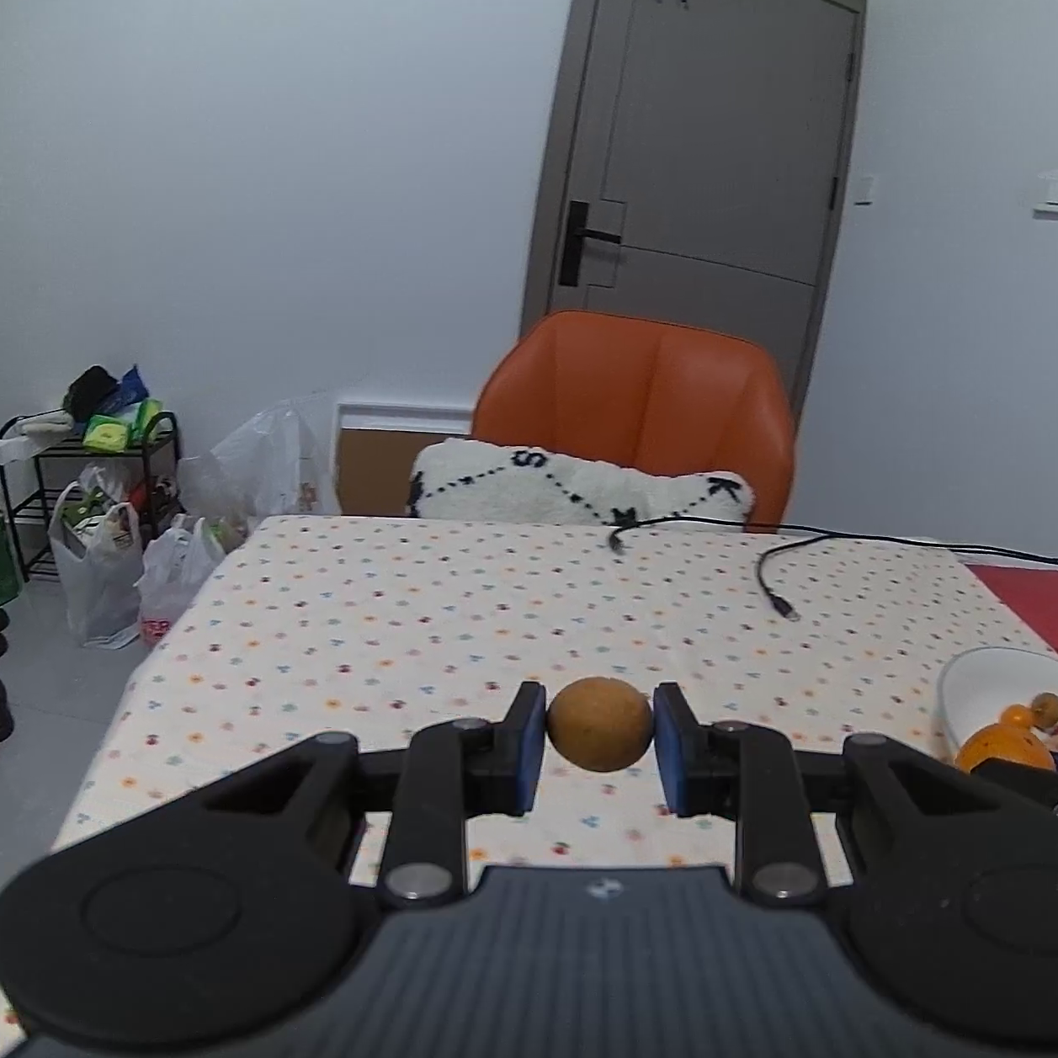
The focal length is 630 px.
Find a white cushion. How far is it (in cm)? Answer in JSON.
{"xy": [577, 488], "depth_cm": 85.2}
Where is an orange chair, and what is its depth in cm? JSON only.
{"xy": [636, 408], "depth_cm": 95.3}
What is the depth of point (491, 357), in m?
1.646
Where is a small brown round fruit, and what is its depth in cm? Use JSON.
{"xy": [600, 724], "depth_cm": 13.0}
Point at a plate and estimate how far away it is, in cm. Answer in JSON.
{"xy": [990, 669], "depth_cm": 37.8}
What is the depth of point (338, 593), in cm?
41.4
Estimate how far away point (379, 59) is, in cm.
119.7
